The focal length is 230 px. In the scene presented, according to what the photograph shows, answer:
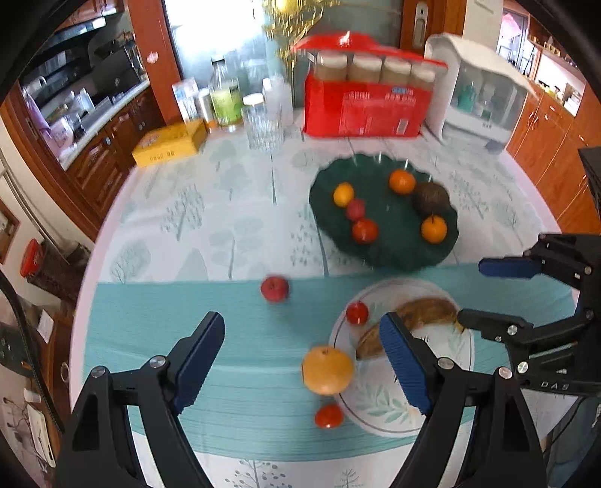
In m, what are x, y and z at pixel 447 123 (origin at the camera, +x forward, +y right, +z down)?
(0.402, 0.354, -0.313)

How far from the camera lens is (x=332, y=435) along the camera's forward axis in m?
0.195

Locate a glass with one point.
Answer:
(263,128)

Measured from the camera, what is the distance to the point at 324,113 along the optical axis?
389 millimetres

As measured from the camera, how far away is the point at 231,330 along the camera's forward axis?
26.2 cm

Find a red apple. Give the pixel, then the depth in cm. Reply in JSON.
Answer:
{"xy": [275, 288], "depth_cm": 26.0}

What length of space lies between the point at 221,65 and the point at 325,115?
273 millimetres

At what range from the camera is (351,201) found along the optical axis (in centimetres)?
31.9

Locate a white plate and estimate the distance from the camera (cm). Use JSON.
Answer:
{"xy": [389, 389], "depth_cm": 21.7}

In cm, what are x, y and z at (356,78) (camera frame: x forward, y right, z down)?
(32.5, 10.6, -32.4)

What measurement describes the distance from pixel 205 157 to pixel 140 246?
24.2 centimetres

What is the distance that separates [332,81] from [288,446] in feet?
1.772

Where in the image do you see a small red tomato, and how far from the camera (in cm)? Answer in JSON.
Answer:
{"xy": [329, 415], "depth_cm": 19.0}

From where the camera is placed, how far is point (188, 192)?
392 mm

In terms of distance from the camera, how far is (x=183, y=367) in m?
0.069

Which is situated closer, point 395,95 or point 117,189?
point 395,95

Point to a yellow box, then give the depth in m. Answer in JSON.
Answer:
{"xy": [171, 145], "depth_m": 0.427}

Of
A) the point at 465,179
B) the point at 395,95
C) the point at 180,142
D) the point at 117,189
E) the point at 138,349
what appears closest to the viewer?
the point at 138,349

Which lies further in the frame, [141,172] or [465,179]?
[141,172]

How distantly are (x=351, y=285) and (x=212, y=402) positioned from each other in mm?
226

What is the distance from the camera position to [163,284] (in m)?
0.296

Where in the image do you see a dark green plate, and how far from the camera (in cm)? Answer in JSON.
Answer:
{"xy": [394, 248], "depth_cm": 30.5}

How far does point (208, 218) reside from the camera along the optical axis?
0.354 meters
